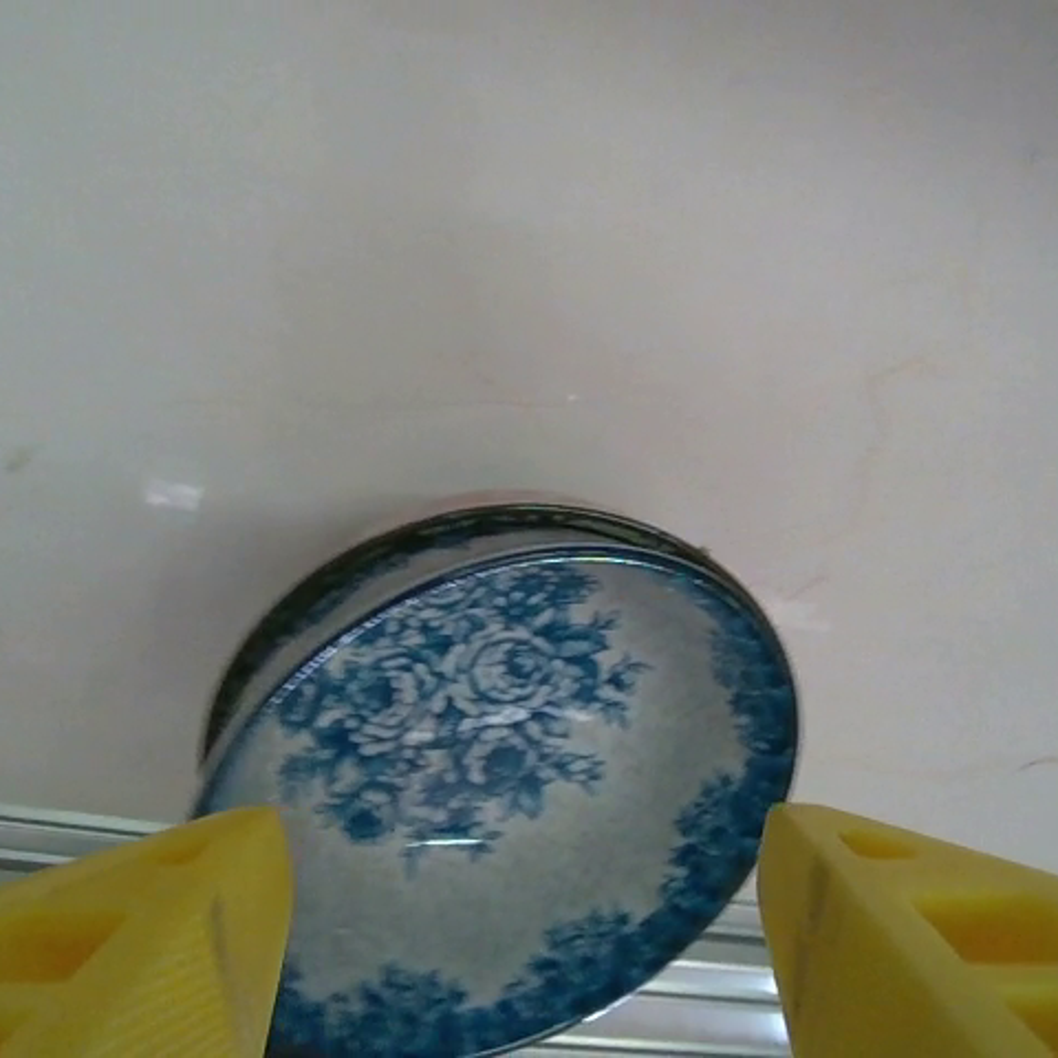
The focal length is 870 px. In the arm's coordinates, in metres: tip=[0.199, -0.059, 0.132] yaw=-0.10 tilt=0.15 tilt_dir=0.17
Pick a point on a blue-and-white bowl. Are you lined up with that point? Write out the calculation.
Blue-and-white bowl: pixel (525, 765)
Going straight down, the gripper lands at: (447, 480)
Offset right in the picture ≈ 0.011 m
Offset up in the picture ≈ -0.051 m
Picture right, in the arm's axes = (cos(yaw), sin(yaw)) = (cos(-0.10), sin(-0.10)) = (0.995, -0.100)
Picture up, in the arm's axes = (-sin(yaw), cos(yaw)) = (0.100, 0.995)
Move = offset right × picture right + offset up × picture up = 0.011 × (0.995, -0.100) + (-0.051) × (0.100, 0.995) = (0.006, -0.052) m
Target = tip + move = (0.199, -0.059) + (0.006, -0.052) = (0.205, -0.111) m
Distance to move = √(0.006² + (-0.052)²) = 0.052 m
Lined up (within 0.02 m)? 0.052 ≥ 0.02, so no
